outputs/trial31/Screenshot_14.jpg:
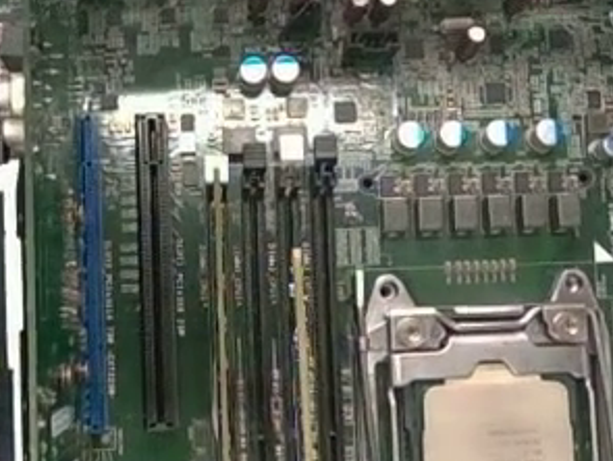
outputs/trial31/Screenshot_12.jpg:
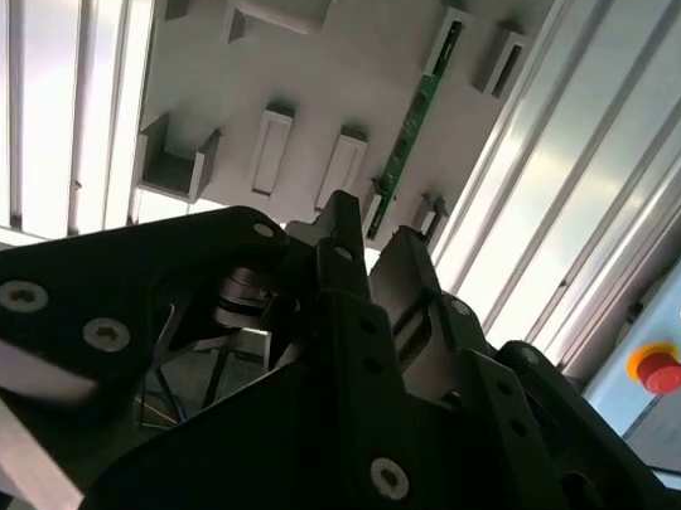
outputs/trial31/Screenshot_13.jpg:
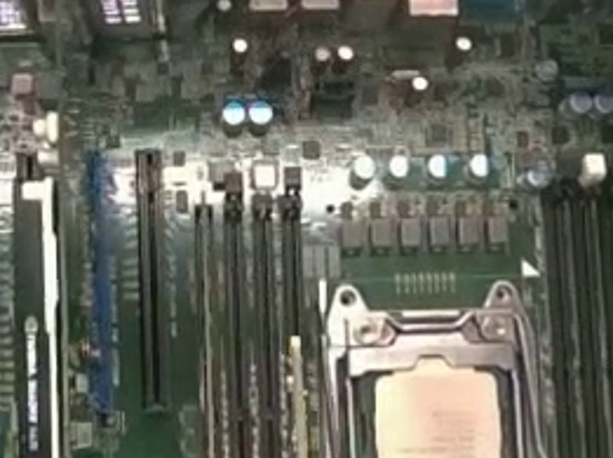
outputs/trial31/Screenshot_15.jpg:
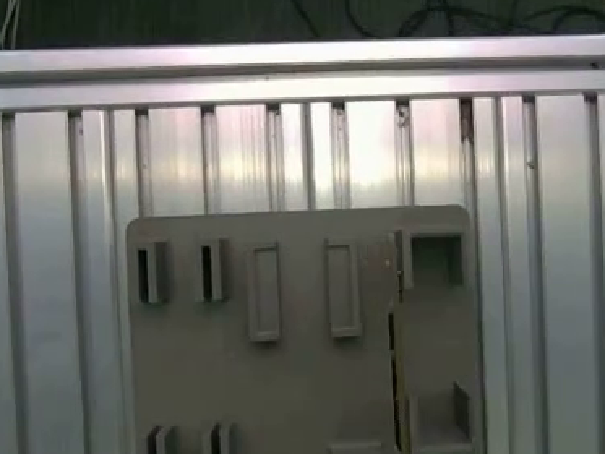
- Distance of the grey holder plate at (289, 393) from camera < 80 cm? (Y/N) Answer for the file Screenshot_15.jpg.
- Y
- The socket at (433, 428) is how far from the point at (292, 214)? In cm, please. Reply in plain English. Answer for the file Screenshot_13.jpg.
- They're about 8.8 cm apart.
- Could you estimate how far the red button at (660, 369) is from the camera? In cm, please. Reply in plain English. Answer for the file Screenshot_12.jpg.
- That's 34.3 cm.
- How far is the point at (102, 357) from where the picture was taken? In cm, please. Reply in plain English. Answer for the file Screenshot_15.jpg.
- About 40.0 cm from the camera.
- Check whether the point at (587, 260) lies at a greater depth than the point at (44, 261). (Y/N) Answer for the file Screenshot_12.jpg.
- Y
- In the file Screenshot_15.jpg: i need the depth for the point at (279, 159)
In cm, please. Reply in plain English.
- Roughly 40.2 cm from the viewpoint.
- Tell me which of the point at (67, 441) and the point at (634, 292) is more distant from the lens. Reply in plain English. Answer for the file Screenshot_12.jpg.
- The farther one is the point at (634, 292).
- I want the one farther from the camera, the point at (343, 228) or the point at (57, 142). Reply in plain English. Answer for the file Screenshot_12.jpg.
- The point at (57, 142) is the farther one.
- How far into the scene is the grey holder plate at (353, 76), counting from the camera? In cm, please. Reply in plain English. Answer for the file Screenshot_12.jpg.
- Roughly 29.7 cm from the viewpoint.
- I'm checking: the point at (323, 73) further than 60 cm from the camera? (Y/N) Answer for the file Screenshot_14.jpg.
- N
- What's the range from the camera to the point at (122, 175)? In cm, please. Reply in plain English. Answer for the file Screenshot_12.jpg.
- Looks like 33.6 cm.
